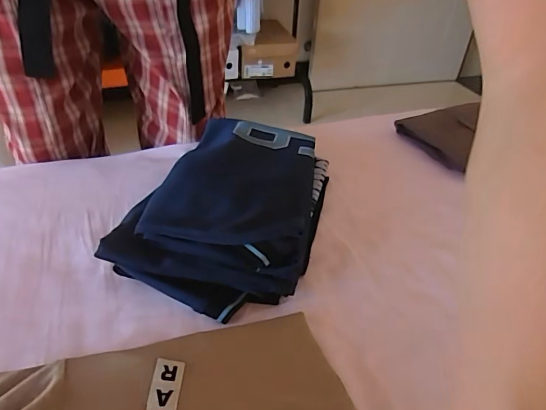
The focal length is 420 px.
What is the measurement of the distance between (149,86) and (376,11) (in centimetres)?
147.3

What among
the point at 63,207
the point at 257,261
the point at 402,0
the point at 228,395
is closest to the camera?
the point at 228,395

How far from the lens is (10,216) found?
444mm

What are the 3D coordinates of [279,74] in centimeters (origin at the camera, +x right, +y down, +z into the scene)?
(2.6, -49.1, 157.7)

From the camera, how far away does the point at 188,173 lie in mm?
427

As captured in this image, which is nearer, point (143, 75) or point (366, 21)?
point (143, 75)

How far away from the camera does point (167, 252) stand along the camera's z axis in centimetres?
35.9

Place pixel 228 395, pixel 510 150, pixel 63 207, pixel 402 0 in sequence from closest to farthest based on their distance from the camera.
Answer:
pixel 510 150
pixel 228 395
pixel 63 207
pixel 402 0

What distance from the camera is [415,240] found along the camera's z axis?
456 mm

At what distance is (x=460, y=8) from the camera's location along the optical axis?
180.3cm

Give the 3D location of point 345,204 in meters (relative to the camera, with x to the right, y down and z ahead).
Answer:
(0.088, -0.001, 0.499)

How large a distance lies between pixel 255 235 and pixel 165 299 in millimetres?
102

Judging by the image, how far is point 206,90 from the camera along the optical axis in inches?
22.15

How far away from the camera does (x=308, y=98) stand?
1617mm

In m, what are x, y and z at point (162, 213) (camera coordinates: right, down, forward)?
(-0.099, 0.008, 0.371)

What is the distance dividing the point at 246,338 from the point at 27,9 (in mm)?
421

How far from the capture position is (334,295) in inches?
15.07

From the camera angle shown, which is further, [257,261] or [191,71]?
[191,71]

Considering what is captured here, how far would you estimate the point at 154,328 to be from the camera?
0.350 meters

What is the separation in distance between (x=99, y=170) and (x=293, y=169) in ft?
0.811

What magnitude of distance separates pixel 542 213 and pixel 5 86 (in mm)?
542

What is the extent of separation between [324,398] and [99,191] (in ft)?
1.141

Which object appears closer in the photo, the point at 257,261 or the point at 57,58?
the point at 257,261
